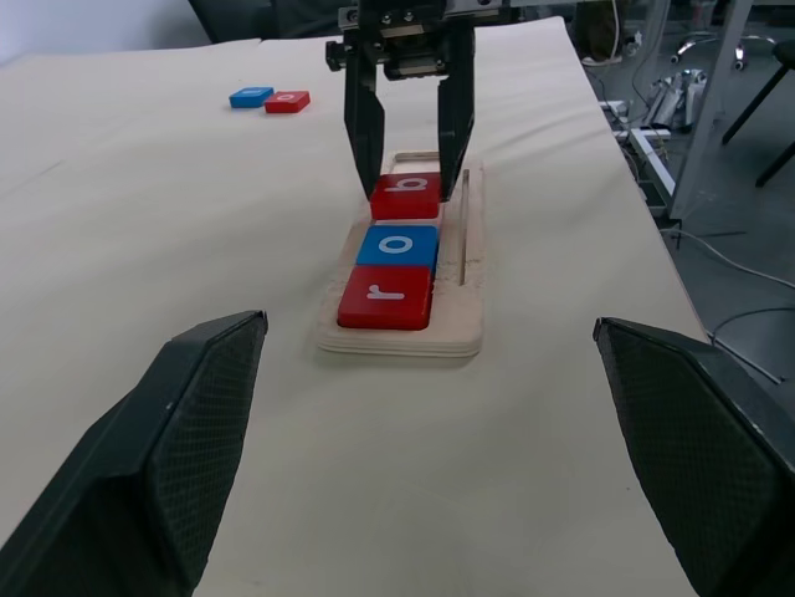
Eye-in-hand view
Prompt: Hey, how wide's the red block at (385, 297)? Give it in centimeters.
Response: 3.3 cm

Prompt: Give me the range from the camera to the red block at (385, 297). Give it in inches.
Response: 7.2 in

